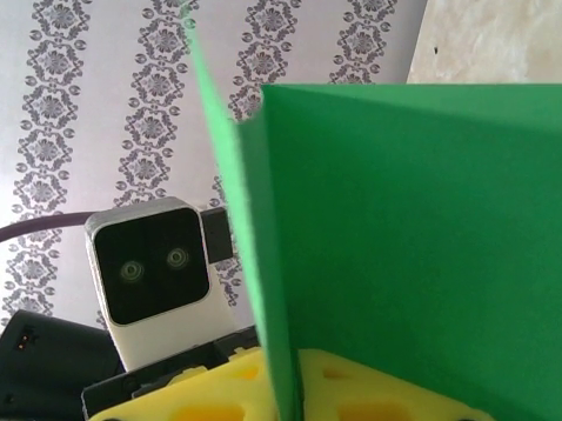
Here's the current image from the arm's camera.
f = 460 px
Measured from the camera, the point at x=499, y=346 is 83 mm away.
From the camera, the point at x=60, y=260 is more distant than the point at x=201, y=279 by 475 mm.
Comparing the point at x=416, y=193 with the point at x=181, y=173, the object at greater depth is the point at x=181, y=173.
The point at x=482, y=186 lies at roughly 83 mm from the camera.
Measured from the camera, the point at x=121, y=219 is 167 mm away.
